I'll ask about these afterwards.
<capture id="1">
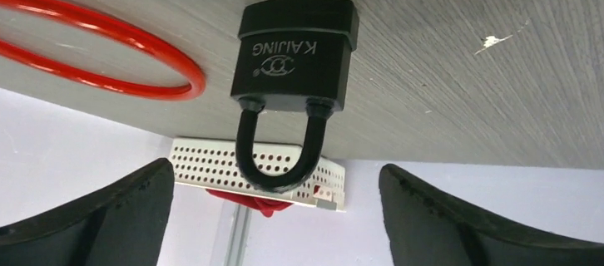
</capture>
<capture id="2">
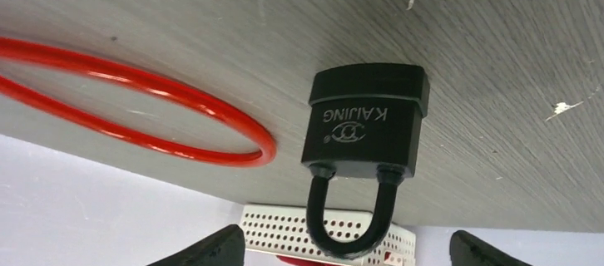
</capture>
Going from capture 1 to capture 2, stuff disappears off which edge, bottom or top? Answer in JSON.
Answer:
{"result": "bottom"}
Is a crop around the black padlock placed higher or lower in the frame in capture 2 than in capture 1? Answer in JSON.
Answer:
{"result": "lower"}
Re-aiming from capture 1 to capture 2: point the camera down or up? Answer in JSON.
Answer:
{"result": "up"}
